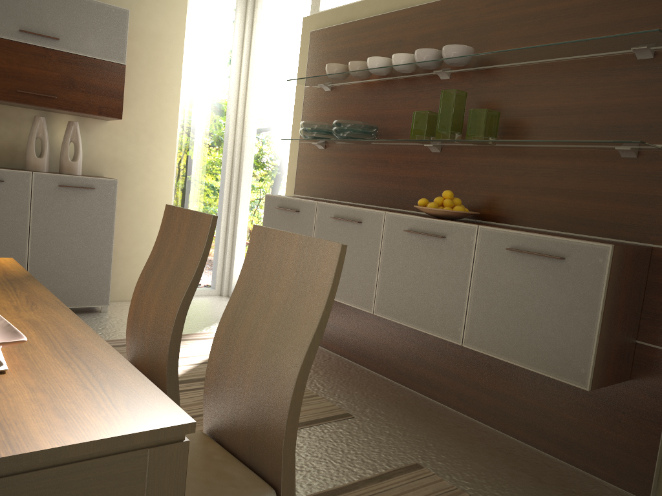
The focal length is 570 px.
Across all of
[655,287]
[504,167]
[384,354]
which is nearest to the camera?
[655,287]

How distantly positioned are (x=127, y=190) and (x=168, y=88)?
92 centimetres

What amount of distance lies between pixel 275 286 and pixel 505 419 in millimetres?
1955

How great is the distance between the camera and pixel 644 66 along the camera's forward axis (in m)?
2.39

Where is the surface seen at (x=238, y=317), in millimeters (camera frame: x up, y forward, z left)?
(-175, 1446, 234)

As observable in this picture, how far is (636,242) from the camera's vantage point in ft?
7.87

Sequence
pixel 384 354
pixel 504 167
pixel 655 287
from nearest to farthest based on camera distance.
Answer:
pixel 655 287 → pixel 504 167 → pixel 384 354

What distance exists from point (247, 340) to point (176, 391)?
46 centimetres

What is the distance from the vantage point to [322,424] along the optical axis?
2759 mm

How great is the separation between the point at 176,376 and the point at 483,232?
1.52 metres

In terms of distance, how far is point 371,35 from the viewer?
372 centimetres

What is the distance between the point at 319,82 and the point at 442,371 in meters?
2.08

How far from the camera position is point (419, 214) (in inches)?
124

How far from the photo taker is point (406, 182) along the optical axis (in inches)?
136

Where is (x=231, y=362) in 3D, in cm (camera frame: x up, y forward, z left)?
(-28, 141, 25)

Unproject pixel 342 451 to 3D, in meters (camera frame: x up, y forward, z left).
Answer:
(-0.89, 2.50, -0.05)

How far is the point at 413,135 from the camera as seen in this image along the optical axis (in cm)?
312

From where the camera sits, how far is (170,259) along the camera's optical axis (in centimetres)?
183

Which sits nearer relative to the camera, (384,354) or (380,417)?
(380,417)

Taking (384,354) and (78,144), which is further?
(78,144)

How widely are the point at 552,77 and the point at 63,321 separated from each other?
94.5 inches

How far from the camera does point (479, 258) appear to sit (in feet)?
8.55

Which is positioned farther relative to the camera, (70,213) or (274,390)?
(70,213)
